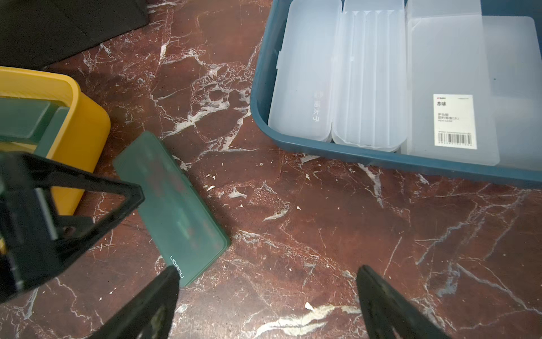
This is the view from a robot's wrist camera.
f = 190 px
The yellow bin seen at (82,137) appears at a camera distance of 26.8 cm.
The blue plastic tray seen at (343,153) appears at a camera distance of 18.4 cm.
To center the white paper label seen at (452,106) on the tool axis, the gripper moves 18.7 cm to the right and 5.3 cm up.
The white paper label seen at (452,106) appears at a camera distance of 19.2 cm.
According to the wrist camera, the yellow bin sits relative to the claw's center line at 0.3 cm up.
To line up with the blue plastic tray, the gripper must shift right.
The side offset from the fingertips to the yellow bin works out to 26.2 cm to the left.
